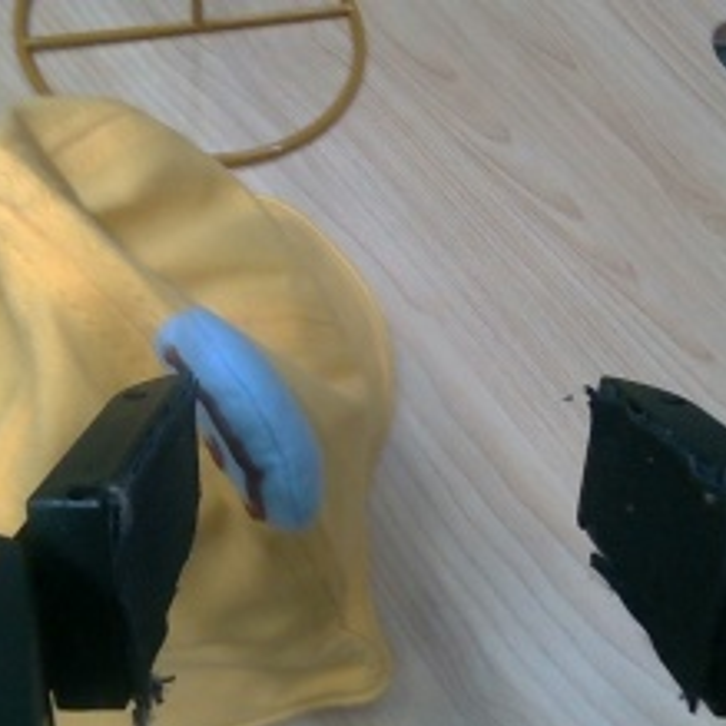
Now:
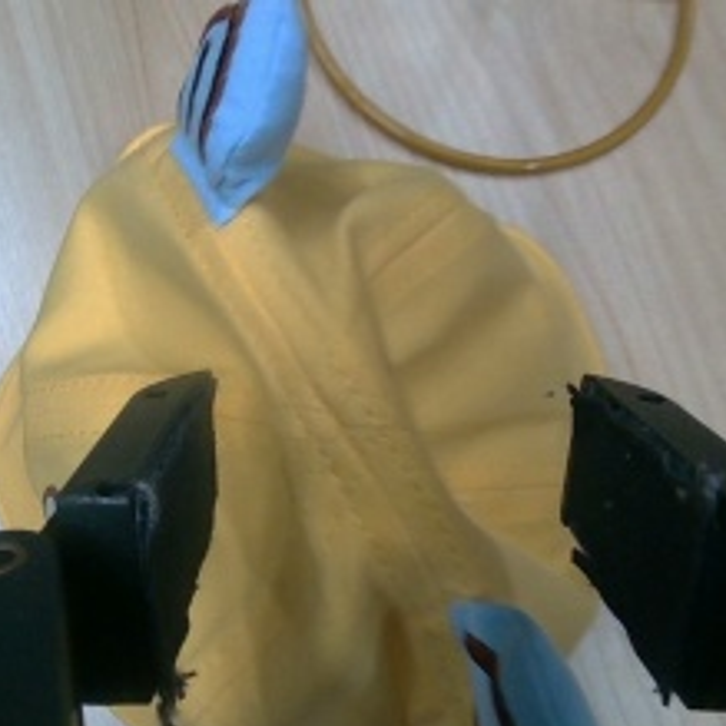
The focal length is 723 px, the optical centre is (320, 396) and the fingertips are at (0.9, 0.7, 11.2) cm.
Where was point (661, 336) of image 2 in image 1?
[414, 256]
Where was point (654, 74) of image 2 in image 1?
[345, 70]
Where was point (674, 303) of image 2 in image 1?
[417, 228]
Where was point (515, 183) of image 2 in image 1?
[254, 169]
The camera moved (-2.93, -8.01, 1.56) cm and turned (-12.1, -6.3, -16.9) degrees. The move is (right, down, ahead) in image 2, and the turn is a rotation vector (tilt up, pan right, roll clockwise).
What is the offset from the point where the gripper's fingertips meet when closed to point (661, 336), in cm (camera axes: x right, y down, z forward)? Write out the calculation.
Same point in image 1: (414, 256)
Lens distortion: small
Corrected for the turn = (414, 256) rotated by (12.1, 6.3, 16.9) degrees = (568, 135)
Disparity in y = 135 - 336 = -201 px
Pixels from centre = 135 - 396 = -261 px
Depth = (focal length * move down - pixels from centre * move ahead) / disparity = (723 * (-8.01) - (-261) * 1.56) / (-201) = (-5791.23 - (-407.16)) / (-201) = -5384.07 / (-201) = 26.8 cm
Right of the camera = (x - centre x) * depth / focal length = (661 - 320) * 26.8 / 723 = 12.6 cm
Down from the camera = (y - centre y) * depth / focal length = (336 - 396) * 26.8 / 723 = -2.2 cm
Offset = (right, down, depth) - fingertips = (12.6, -2.2, 26.8) - (0.9, 0.7, 11.2) = (11.7, -2.9, 15.6) cm
Between the fingers? no
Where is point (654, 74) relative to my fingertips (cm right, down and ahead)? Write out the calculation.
Same point in image 1: (345, 70)
Lens distortion: small
Corrected for the turn = (345, 70) rotated by (12.1, 6.3, 16.9) degrees = (566, -104)
Disparity in y = -104 - 74 = -178 px
Pixels from centre = -104 - 396 = -500 px
Depth = (focal length * move down - pixels from centre * move ahead) / disparity = (723 * (-8.01) - (-500) * 1.56) / (-178) = (-5791.23 - (-780)) / (-178) = -5011.23 / (-178) = 28.2 cm
Right of the camera ≈ 13.1 cm
Down from the camera ≈ -12.7 cm
Offset = (right, down, depth) - fingertips = (13.1, -12.7, 28.2) - (0.9, 0.7, 11.2) = (12.2, -13.4, 17.0) cm
Between the fingers? no
